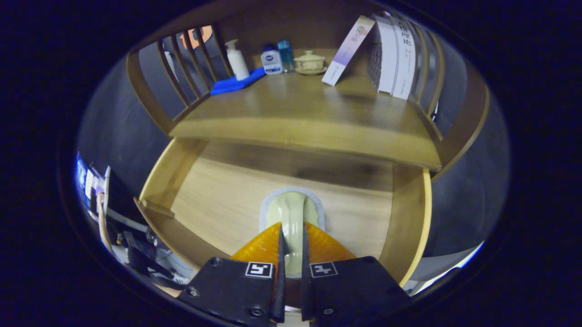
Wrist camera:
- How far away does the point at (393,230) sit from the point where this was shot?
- approximately 173 mm
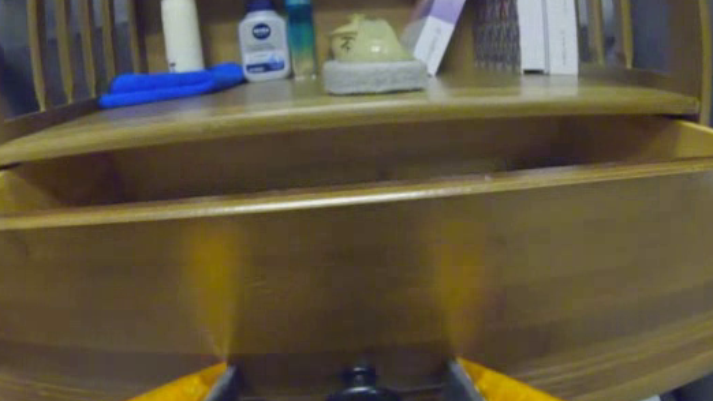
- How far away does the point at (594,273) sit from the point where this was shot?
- approximately 136 mm
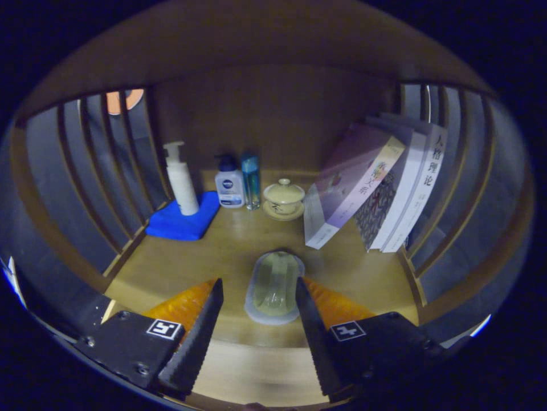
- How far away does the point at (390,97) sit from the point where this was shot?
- approximately 248 mm
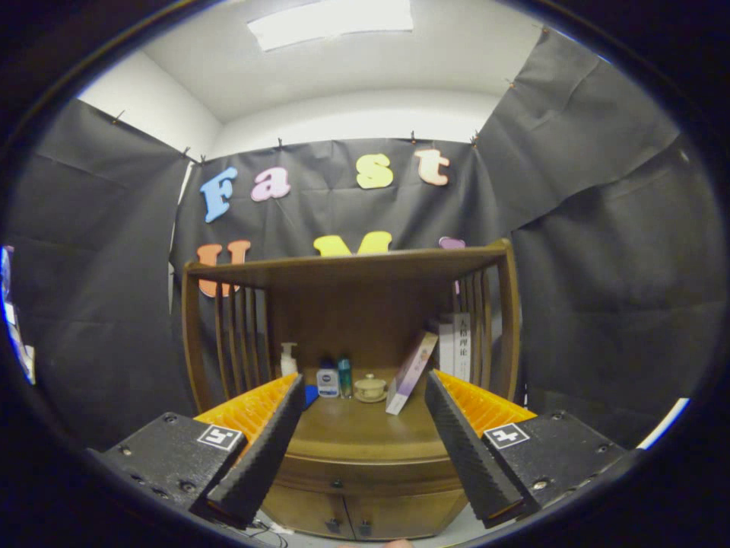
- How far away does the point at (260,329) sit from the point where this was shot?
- approximately 650 mm
